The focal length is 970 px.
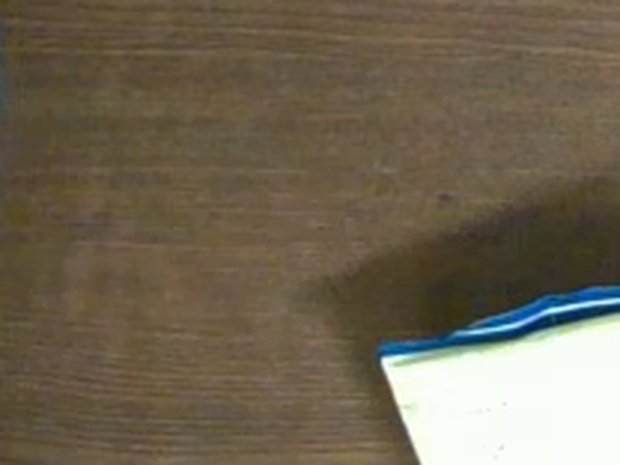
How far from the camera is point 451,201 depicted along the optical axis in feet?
1.20

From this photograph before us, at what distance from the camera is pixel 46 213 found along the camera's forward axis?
1.221 ft

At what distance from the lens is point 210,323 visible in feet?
1.19

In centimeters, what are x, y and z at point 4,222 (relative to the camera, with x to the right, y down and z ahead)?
(-10.8, -0.5, 37.2)

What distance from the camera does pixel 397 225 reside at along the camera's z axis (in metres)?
0.36

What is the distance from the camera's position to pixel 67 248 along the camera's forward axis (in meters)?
0.37

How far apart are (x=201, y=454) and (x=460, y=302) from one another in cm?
10.5

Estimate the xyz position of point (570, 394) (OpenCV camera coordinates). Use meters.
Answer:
(0.085, 0.052, 0.312)

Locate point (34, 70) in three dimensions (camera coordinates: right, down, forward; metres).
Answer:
(-0.102, -0.062, 0.380)

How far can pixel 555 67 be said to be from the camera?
371mm

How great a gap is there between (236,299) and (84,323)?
0.05 metres

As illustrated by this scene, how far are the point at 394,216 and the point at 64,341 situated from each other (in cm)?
12.5

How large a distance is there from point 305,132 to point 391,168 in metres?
0.04

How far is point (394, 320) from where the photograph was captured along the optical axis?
1.183 ft

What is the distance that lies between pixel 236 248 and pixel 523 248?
106 millimetres

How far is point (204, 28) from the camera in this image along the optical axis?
38.0 cm

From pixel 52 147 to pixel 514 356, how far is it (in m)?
0.19

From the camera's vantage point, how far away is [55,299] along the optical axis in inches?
14.45
